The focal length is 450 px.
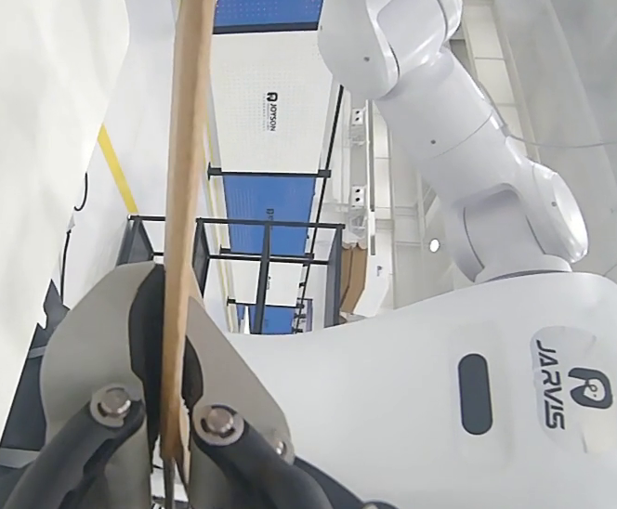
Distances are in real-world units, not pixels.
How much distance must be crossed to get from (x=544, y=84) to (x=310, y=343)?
5.487m

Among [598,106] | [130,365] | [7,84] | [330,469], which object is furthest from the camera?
[598,106]

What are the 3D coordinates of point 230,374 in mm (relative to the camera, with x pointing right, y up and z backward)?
(-17, -27, -98)

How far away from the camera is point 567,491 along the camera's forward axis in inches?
14.44

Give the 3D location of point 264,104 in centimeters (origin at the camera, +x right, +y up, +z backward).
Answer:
(-35.1, 119.8, -373.5)

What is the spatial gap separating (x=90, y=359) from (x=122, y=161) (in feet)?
7.510

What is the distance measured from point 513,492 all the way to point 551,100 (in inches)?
214.73

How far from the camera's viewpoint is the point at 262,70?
139.45 inches

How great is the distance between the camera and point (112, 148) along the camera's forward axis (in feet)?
6.631

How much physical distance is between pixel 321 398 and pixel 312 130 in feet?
11.817

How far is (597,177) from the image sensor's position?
4.589m

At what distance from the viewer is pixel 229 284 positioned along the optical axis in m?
4.309

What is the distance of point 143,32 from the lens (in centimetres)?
240.5

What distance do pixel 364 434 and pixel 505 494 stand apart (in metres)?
0.114

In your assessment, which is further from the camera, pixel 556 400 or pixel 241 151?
pixel 241 151

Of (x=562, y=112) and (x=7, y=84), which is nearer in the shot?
(x=7, y=84)

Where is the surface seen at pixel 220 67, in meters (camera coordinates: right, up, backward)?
(-0.664, 1.449, -3.533)

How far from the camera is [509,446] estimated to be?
0.383 m

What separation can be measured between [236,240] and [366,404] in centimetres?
352.7

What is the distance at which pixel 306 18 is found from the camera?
10.630 ft

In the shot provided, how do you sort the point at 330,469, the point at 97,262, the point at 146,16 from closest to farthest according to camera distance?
1. the point at 330,469
2. the point at 97,262
3. the point at 146,16

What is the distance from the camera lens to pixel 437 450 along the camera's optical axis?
1.321ft

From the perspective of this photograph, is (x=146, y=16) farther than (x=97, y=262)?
Yes
